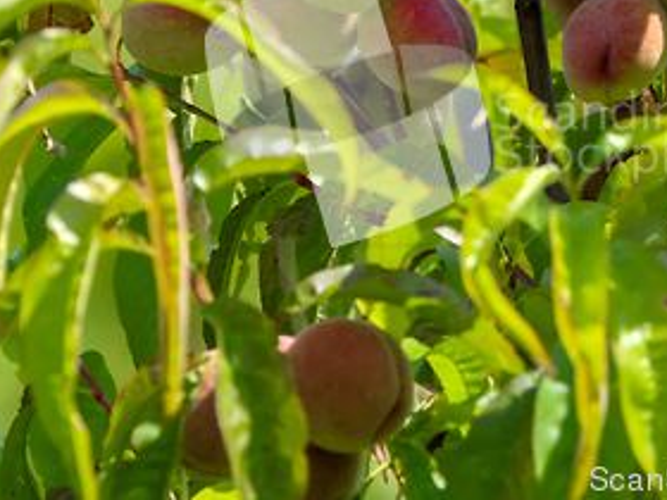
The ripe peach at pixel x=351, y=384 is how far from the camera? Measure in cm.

I'd say 65.2 centimeters.

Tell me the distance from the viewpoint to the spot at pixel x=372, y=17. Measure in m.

Approximately 0.787 meters.

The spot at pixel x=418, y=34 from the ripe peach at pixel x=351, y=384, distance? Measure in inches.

I get 7.6 inches.

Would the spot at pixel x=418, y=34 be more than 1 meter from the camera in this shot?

no

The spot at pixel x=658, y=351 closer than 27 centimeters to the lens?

no

